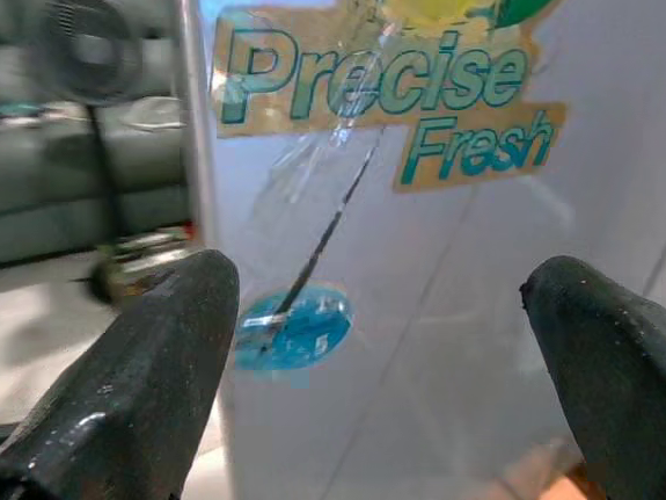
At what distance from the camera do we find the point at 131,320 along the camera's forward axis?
0.07 meters

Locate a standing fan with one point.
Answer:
(87,49)

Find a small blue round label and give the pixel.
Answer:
(292, 327)

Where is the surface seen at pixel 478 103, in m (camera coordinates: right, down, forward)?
(0.083, -0.083, 0.265)

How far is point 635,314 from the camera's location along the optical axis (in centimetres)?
7.1

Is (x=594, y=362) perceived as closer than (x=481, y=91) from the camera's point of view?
Yes

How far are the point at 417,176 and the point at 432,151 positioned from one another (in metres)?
0.02

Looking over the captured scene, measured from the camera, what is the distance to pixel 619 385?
0.07 meters

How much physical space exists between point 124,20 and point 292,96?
0.97m

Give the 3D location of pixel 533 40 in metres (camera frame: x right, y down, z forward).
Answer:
(0.108, -0.113, 0.250)

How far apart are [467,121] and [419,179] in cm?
4.2

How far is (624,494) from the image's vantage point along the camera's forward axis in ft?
0.22

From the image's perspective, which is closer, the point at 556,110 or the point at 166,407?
the point at 166,407

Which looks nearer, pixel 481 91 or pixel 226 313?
pixel 226 313

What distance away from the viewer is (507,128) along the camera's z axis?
0.28 metres

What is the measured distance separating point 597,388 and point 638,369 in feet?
0.04

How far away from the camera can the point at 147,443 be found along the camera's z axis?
64 mm

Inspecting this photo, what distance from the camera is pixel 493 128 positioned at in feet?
0.89

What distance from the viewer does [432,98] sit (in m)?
0.25
